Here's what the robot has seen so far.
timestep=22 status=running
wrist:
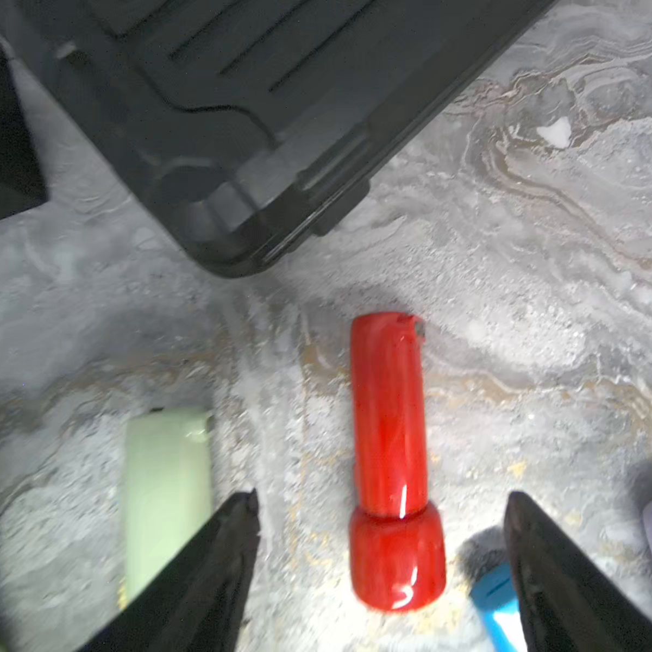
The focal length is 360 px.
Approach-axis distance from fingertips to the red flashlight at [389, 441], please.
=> About 61 millimetres
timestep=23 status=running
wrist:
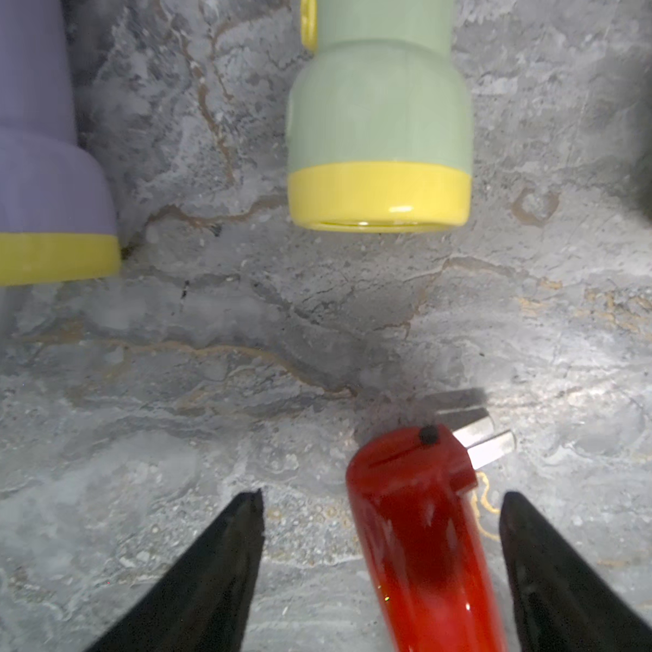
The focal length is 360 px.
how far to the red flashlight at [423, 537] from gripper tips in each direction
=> Right: 11 millimetres, down: 8 millimetres, back: 1 millimetre
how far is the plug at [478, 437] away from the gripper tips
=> About 50 millimetres
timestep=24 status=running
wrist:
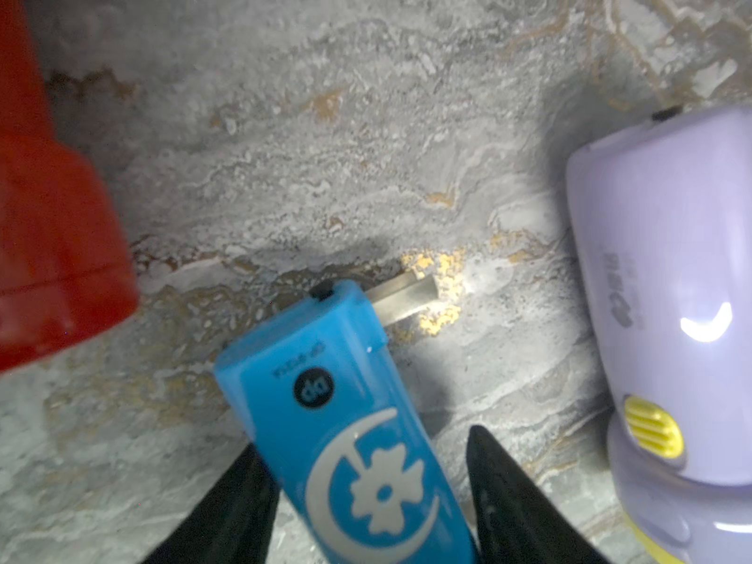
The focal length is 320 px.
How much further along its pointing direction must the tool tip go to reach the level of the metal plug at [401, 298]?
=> About 12 millimetres
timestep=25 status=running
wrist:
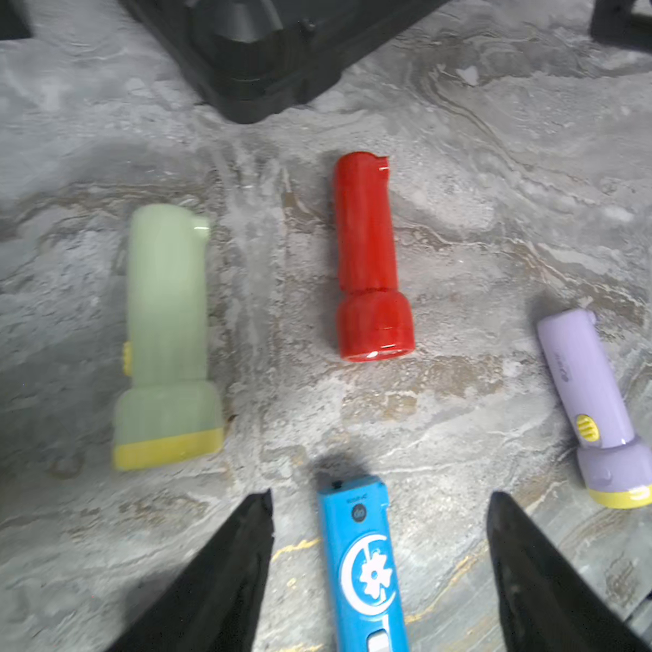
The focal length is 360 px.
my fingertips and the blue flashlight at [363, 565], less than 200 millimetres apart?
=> Yes
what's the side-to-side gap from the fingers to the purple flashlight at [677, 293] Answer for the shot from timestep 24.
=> Right: 71 millimetres
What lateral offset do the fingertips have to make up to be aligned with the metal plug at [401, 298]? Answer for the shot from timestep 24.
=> Right: 7 millimetres
